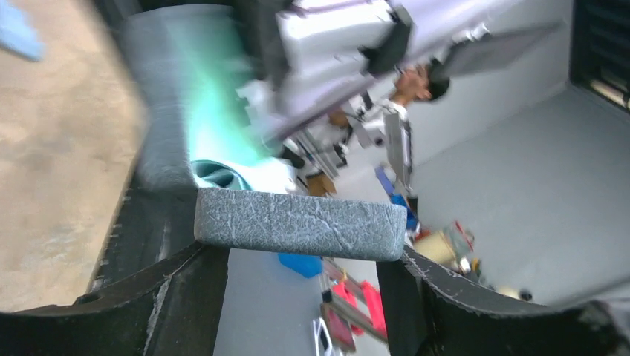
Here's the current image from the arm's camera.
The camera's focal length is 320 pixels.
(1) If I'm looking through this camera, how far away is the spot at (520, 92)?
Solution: By my estimate, the spot at (520, 92) is 2.88m from the camera.
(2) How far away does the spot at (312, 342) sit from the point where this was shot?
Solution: Looking through the camera, the spot at (312, 342) is about 0.61m away.
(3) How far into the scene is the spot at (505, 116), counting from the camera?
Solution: The spot at (505, 116) is at a depth of 3.03m.
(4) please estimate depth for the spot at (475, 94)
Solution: The z-distance from the camera to the spot at (475, 94) is 2.79m.
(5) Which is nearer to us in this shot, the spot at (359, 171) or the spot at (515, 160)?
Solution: In the depth comparison of the spot at (359, 171) and the spot at (515, 160), the closer one is the spot at (515, 160).
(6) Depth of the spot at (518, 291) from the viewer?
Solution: From the lens, the spot at (518, 291) is about 2.20m away.
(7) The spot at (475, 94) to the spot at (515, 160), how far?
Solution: A straight line from the spot at (475, 94) to the spot at (515, 160) would be 0.68m long.
